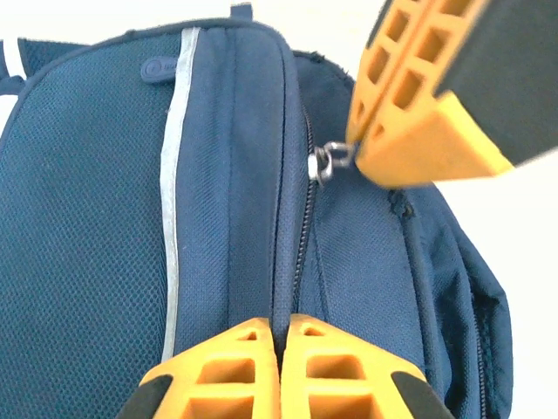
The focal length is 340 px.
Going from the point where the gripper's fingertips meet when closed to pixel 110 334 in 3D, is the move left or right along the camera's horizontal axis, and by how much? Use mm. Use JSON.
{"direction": "left", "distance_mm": 58}

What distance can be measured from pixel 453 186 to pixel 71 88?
27.0 cm

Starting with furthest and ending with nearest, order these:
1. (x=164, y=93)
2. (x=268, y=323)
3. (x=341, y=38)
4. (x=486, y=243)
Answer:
(x=341, y=38) → (x=486, y=243) → (x=164, y=93) → (x=268, y=323)

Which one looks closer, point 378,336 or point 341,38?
point 378,336

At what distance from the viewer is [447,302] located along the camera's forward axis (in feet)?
0.50

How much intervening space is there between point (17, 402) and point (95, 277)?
1.87 inches

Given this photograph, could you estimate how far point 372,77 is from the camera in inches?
4.44

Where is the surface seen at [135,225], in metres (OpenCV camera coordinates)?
(-0.054, 0.007, 0.131)

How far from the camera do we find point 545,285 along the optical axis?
23.6 cm

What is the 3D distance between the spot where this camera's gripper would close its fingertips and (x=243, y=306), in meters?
0.02

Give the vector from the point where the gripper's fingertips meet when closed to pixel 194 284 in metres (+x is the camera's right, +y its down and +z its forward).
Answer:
(-0.028, -0.008, 0.021)

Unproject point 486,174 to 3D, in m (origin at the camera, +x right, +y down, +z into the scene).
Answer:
(0.058, -0.009, 0.093)

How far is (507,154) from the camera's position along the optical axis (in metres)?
0.09

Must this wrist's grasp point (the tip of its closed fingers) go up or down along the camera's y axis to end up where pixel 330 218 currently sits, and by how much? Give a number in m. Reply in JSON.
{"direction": "up", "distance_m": 0.030}

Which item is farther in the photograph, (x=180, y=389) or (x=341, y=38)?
(x=341, y=38)

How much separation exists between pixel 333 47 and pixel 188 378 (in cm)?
35.3

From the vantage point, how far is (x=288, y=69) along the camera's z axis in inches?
4.89

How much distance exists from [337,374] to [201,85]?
123mm

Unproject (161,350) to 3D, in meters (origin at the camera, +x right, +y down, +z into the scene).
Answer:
(-0.038, 0.047, 0.112)

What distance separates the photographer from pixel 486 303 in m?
0.16

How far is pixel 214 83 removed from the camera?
0.484 ft

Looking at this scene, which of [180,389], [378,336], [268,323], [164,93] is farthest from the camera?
[164,93]

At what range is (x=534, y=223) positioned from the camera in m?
0.26

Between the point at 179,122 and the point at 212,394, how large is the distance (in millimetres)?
106

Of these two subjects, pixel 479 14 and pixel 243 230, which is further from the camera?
pixel 243 230

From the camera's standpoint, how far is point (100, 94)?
0.16m
